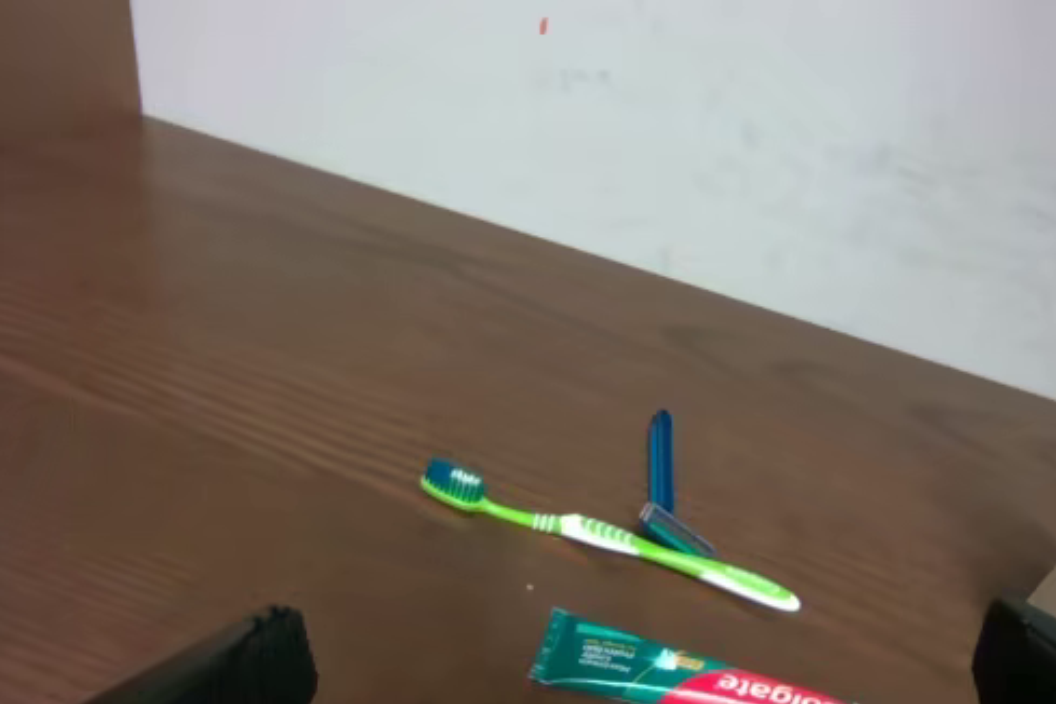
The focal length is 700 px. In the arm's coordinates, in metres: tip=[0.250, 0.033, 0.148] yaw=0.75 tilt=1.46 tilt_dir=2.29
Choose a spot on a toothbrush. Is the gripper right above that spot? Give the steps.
Toothbrush: at (452, 484)
Where the gripper would land: below the image
Gap right in the image ≈ -0.042 m
Gap up in the image ≈ 0.191 m
Image right, in the arm's axes = (cos(yaw), sin(yaw)) = (cos(0.75), sin(0.75)) = (0.732, 0.682)
Image up, in the arm's axes = (-sin(yaw), cos(yaw)) = (-0.682, 0.732)
Move = gap right * image right + gap up * image up = -0.042 * (0.732, 0.682) + 0.191 * (-0.682, 0.732) = (-0.161, 0.111) m
Target = tip + move = (0.250, 0.033) + (-0.161, 0.111) = (0.089, 0.144) m
Length of the move = sqrt((-0.161)^2 + 0.111^2) = 0.196 m
Lined up (within 0.02 m)? 0.196 >= 0.02, so no
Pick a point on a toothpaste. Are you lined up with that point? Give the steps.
Toothpaste: at (594, 659)
Where the gripper would land: below the image
Gap right in the image ≈ 0.029 m
Gap up in the image ≈ 0.109 m
Image right, in the arm's axes = (cos(yaw), sin(yaw)) = (cos(0.75), sin(0.75)) = (0.732, 0.682)
Image up, in the arm's axes = (-sin(yaw), cos(yaw)) = (-0.682, 0.732)
Move = gap right * image right + gap up * image up = 0.029 * (0.732, 0.682) + 0.109 * (-0.682, 0.732) = (-0.053, 0.100) m
Target = tip + move = (0.250, 0.033) + (-0.053, 0.100) = (0.197, 0.133) m
Length of the move = sqrt((-0.053)^2 + 0.100^2) = 0.113 m
Lined up (within 0.02 m)? 0.113 >= 0.02, so no
